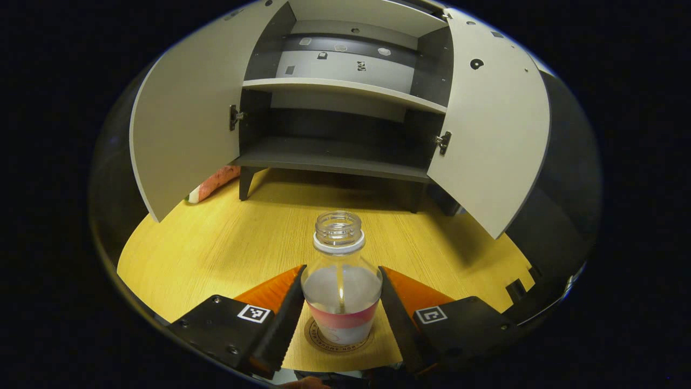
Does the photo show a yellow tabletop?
yep
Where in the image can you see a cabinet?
(345, 102)
